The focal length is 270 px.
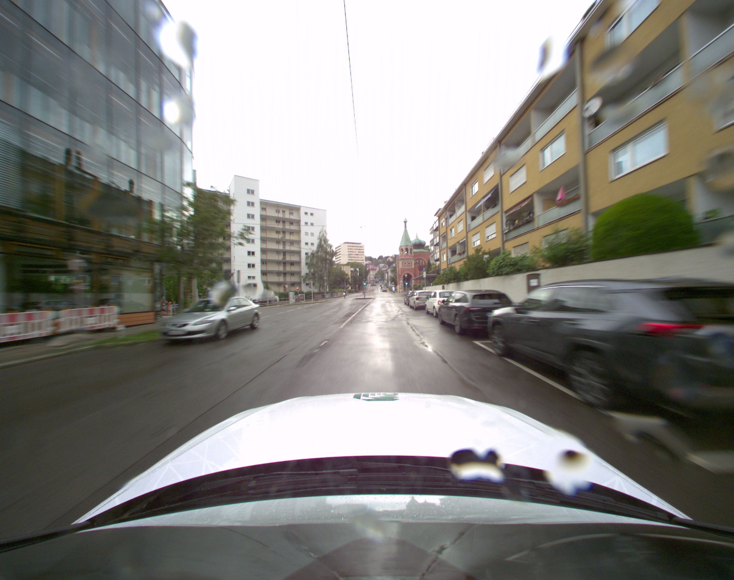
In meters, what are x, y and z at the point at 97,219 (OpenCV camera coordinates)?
(-11.30, -2.80, 11.31)

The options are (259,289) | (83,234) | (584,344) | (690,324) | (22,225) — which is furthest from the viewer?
(259,289)

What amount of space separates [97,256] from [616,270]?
18981 mm

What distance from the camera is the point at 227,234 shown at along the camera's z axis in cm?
1255

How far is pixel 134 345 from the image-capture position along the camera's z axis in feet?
30.3

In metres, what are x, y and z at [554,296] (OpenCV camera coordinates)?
(3.07, 0.14, 4.64)

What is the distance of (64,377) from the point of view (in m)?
6.19

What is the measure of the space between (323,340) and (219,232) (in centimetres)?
595

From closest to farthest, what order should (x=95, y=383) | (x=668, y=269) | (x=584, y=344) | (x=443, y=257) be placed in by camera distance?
(x=584, y=344) < (x=95, y=383) < (x=668, y=269) < (x=443, y=257)

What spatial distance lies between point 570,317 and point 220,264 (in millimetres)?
12394

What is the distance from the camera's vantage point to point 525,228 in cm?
1985

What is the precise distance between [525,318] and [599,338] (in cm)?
183

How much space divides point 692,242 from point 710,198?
2970 millimetres

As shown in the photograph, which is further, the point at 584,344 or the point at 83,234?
the point at 83,234

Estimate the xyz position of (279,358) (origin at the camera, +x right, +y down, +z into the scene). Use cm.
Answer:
(-231, 172, 688)

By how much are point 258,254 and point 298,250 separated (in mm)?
13525

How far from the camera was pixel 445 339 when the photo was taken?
29.1 feet

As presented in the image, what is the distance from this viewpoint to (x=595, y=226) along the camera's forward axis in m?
9.99

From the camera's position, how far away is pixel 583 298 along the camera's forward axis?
3.98 metres

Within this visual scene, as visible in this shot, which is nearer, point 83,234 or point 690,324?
point 690,324

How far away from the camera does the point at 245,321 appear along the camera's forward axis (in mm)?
11079

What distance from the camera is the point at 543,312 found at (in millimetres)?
4710

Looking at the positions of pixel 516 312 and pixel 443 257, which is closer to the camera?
pixel 516 312
